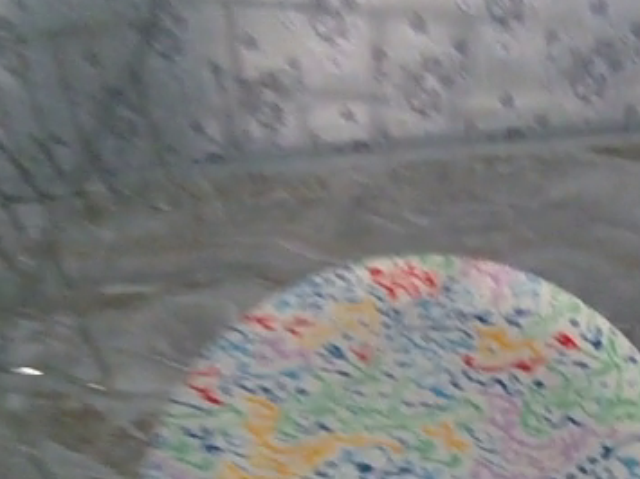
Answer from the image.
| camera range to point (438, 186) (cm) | 47.3 |
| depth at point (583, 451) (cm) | 31.5 |
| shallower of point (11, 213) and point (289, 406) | point (289, 406) |
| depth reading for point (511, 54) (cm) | 47.8 |
